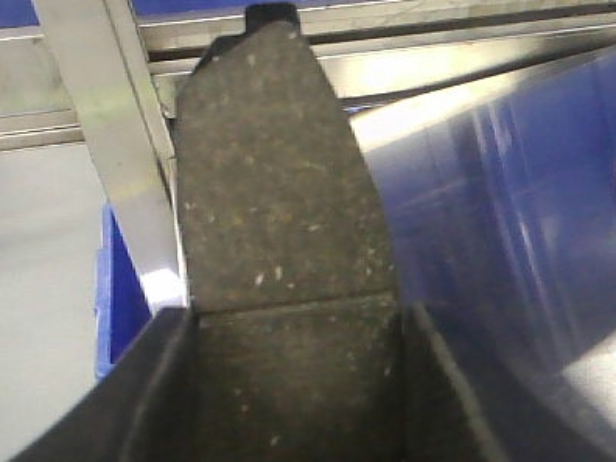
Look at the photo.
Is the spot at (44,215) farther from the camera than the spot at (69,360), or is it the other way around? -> The spot at (44,215)
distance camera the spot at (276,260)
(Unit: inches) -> 4.6 in
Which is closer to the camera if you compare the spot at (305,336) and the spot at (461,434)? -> The spot at (461,434)
